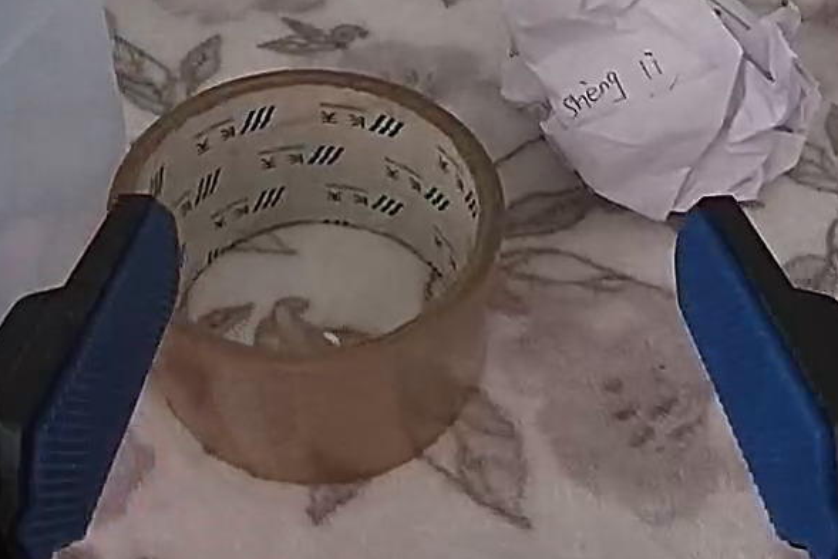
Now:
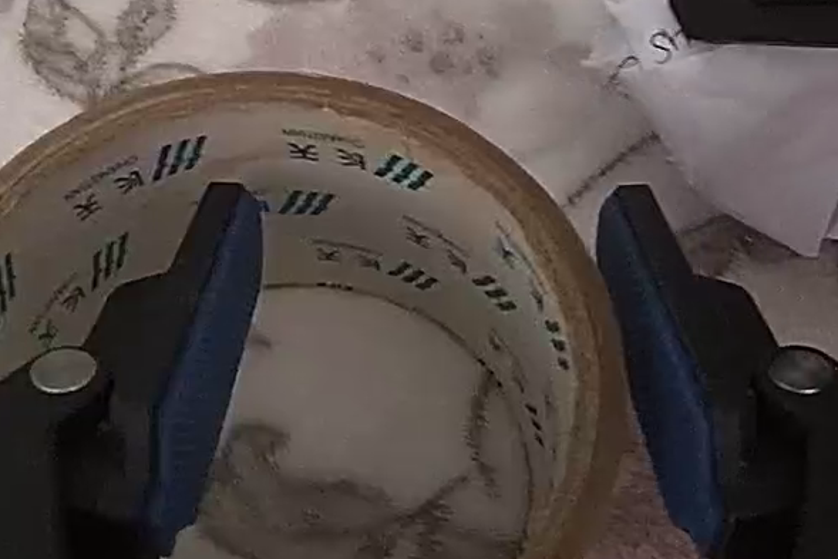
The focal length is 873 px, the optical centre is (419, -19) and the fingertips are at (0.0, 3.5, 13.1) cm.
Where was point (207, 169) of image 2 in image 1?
[272, 128]
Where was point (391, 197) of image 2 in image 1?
[379, 144]
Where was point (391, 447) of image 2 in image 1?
[372, 308]
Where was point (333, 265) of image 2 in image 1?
[336, 204]
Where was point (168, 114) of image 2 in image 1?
[253, 91]
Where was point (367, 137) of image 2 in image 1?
[368, 102]
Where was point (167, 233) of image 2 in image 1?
[243, 172]
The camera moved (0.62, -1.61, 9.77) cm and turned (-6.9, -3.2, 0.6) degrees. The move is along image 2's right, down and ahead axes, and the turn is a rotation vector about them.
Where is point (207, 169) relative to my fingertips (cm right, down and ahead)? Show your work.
Same point in image 1: (272, 128)
Lens distortion: small
Corrected for the turn = (272, 128) rotated by (6.9, 3.2, -0.6) degrees = (324, 22)
Disparity in y = 22 - 169 = -147 px
Pixels from centre = 22 - (-19) = 41 px
Depth = (focal length * move down - pixels from centre * move ahead) / disparity = (873 * (-1.61) - 41 * 9.77) / (-147) = (-1405.53 - 400.57) / (-147) = -1806.1 / (-147) = 12.3 cm
Right of the camera ≈ -3.1 cm
Down from the camera ≈ 2.8 cm
From the fingertips = (right, down, depth) - fingertips = (-3.1, 2.8, 12.3) - (0.0, 3.5, 13.1) = (-3.1, -0.7, -0.8) cm
Is that point where the fingertips would close? maybe
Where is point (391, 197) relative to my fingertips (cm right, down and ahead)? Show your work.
Same point in image 1: (379, 144)
Lens distortion: small
Corrected for the turn = (379, 144) rotated by (6.9, 3.2, -0.6) degrees = (429, 37)
Disparity in y = 37 - 197 = -160 px
Pixels from centre = 37 - (-19) = 56 px
Depth = (focal length * move down - pixels from centre * move ahead) / disparity = (873 * (-1.61) - 56 * 9.77) / (-160) = (-1405.53 - 547.12) / (-160) = -1952.65 / (-160) = 12.2 cm
Right of the camera = (x - centre x) * depth / focal length = (391 - 419) * 12.2 / 873 = -0.4 cm
Down from the camera = (y - centre y) * depth / focal length = (197 - (-19)) * 12.2 / 873 = 3.0 cm
From the fingertips = (right, down, depth) - fingertips = (-0.4, 3.0, 12.2) - (0.0, 3.5, 13.1) = (-0.4, -0.5, -0.9) cm
Is that point where the fingertips would close? yes
